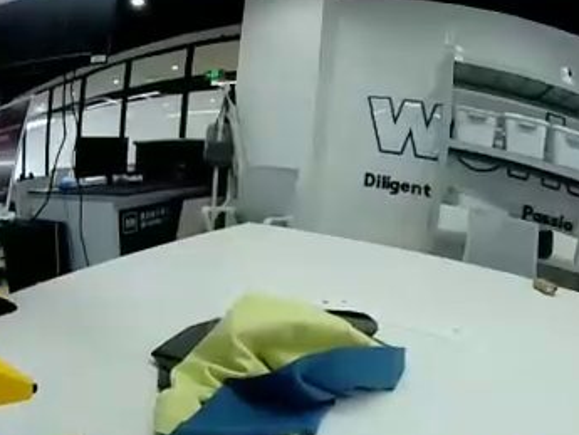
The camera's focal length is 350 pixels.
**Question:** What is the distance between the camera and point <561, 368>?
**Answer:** About 15.6 in from the camera.

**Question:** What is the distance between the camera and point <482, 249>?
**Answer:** About 67.6 in from the camera.

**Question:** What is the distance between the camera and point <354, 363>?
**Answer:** About 12.5 in from the camera.

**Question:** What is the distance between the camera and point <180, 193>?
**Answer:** About 100.6 in from the camera.

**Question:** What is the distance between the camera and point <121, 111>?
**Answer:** About 164.4 in from the camera.

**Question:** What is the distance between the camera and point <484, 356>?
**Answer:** About 16.9 in from the camera.

